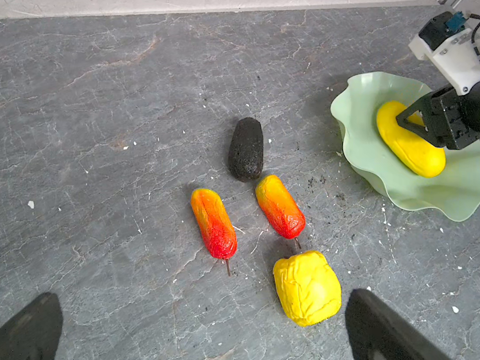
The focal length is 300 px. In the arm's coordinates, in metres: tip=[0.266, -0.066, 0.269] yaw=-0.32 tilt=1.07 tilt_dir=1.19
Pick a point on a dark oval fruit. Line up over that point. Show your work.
Dark oval fruit: at (247, 139)
Spot straight below the gripper: (172, 347)
Offset right in the image ~ 0.088 m
Offset up in the image ~ 0.224 m
Image right, in the arm's axes = (cos(yaw), sin(yaw)) = (cos(-0.32), sin(-0.32)) = (0.949, -0.315)
Image up, in the arm's axes = (-sin(yaw), cos(yaw)) = (0.315, 0.949)
Move = offset right * image right + offset up * image up = 0.088 * (0.949, -0.315) + 0.224 * (0.315, 0.949) = (0.154, 0.185) m
Target = tip + move = (0.266, -0.066) + (0.154, 0.185) = (0.420, 0.119) m
Distance to move = sqrt(0.154**2 + 0.185**2) = 0.241 m
Lined up to begin with (within 0.02 m)? 0.241 >= 0.02, so no
